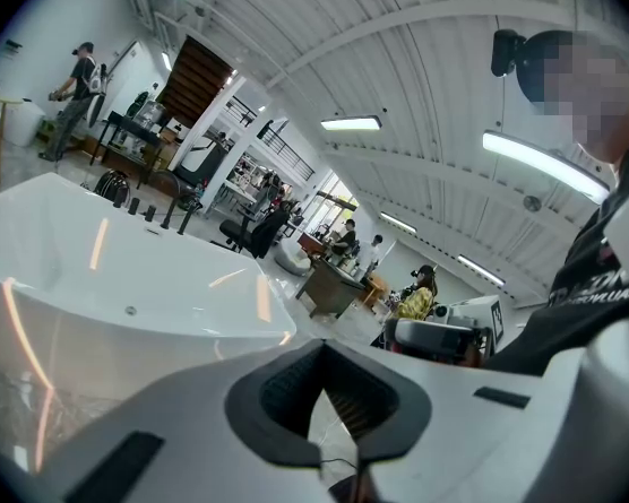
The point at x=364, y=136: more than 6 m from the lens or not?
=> no
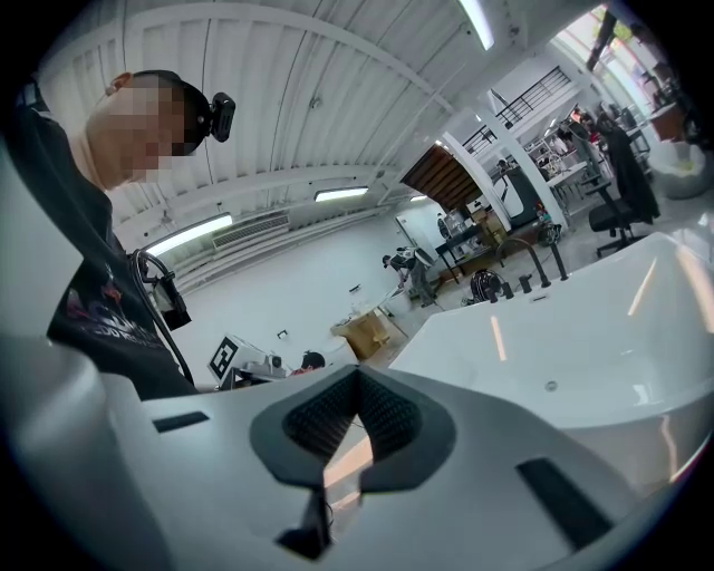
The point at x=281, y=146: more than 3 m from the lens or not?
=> no
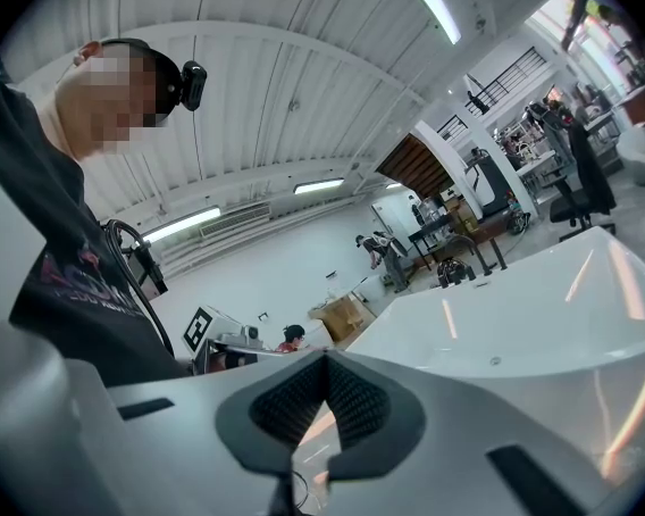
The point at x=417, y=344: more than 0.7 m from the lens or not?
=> yes
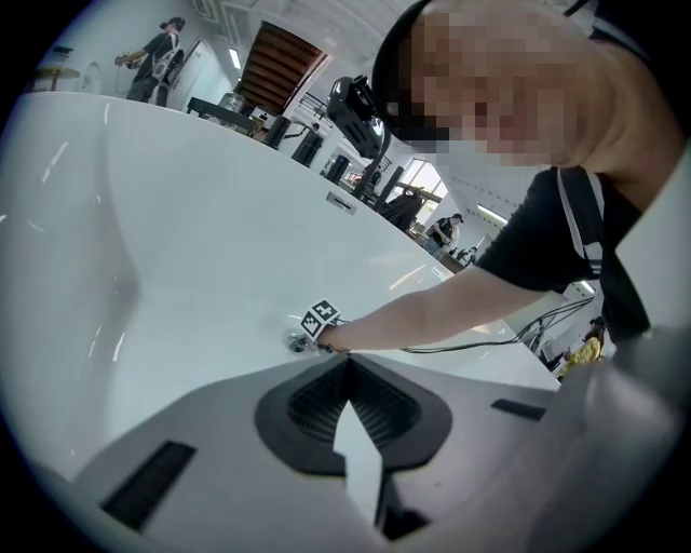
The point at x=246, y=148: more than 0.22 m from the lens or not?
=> yes
